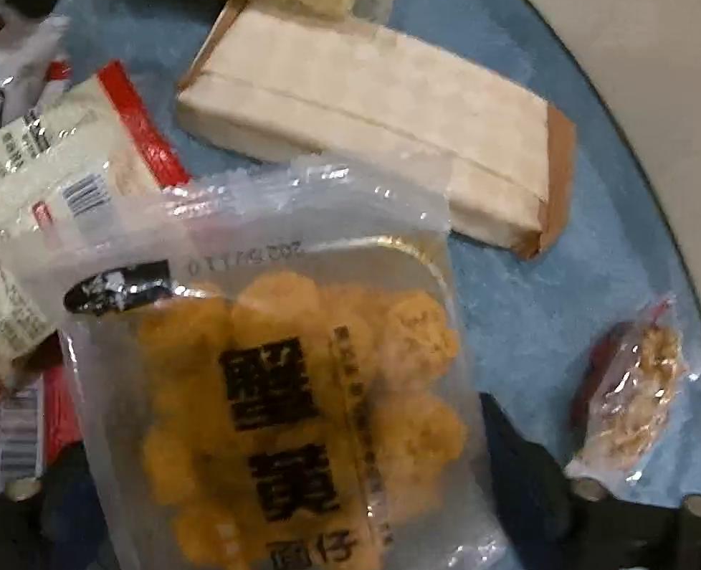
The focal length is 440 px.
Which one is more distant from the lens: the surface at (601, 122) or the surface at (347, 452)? The surface at (601, 122)
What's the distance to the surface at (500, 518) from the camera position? Approximately 8.6 cm
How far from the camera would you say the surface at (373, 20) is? Approximately 12.5 cm
